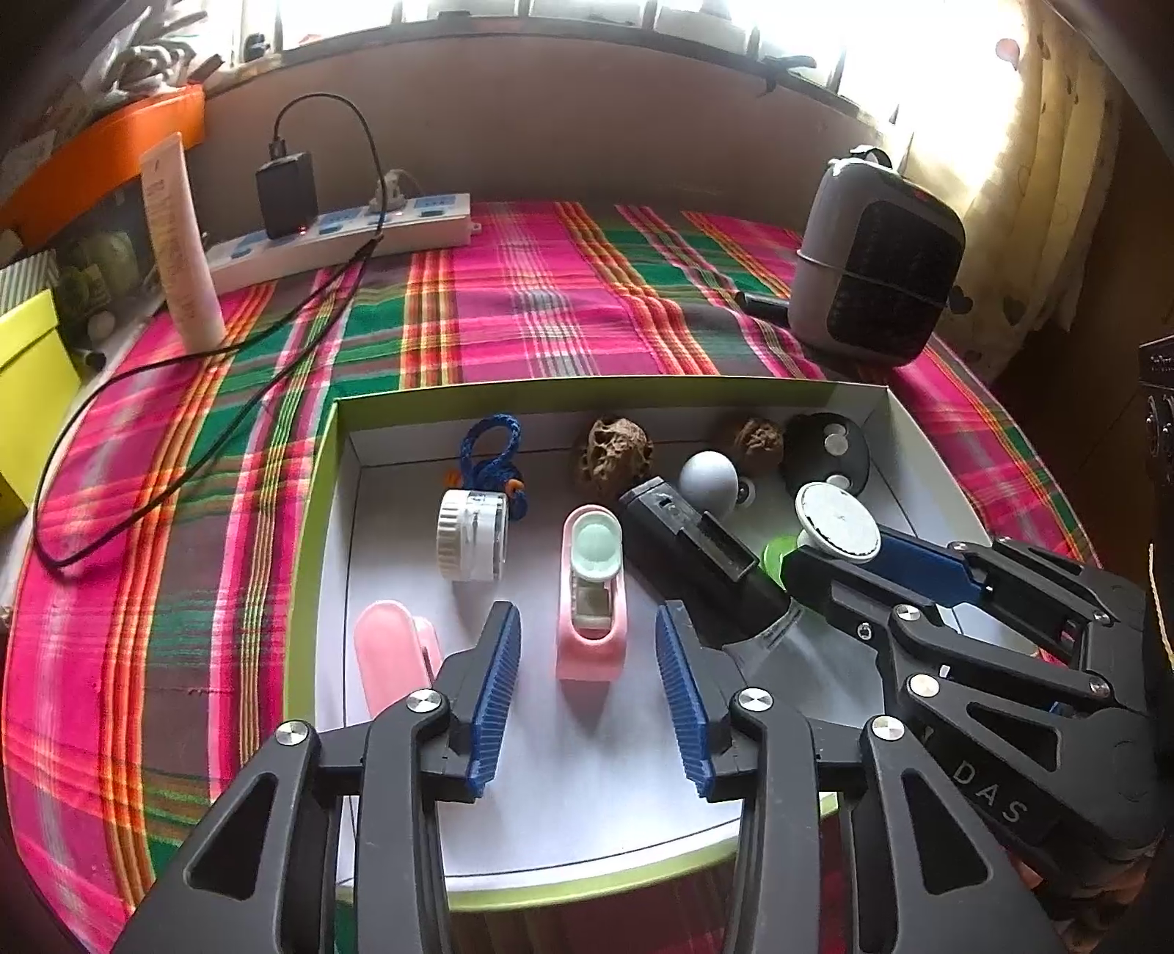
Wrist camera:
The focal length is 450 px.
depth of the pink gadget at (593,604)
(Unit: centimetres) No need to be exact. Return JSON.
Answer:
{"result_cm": 12}
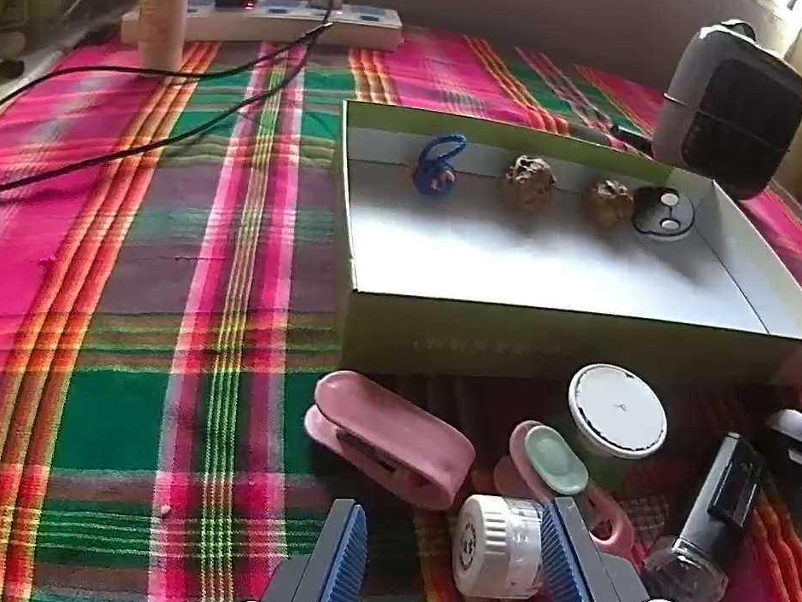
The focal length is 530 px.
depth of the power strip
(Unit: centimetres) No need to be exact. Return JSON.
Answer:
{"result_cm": 35}
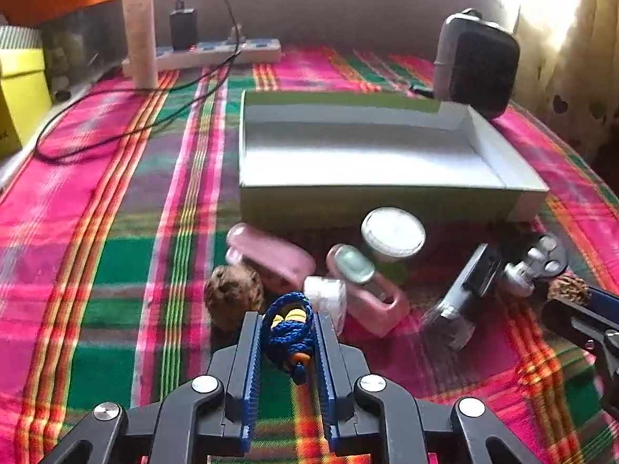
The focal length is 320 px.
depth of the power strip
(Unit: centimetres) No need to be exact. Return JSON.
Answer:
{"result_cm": 43}
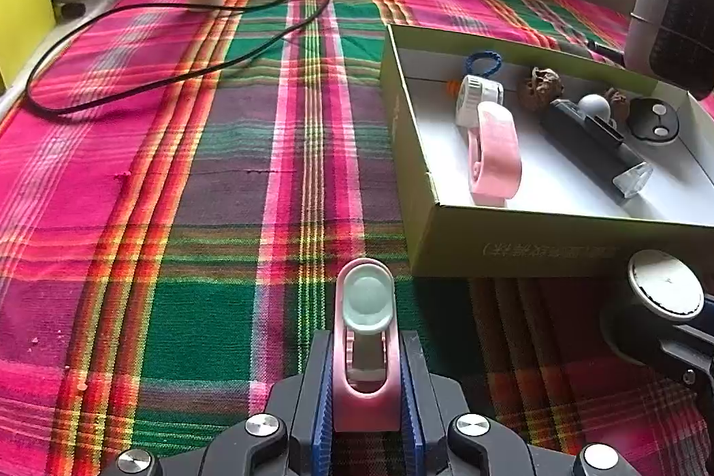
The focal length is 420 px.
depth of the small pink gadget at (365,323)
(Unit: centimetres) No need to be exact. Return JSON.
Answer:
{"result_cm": 11}
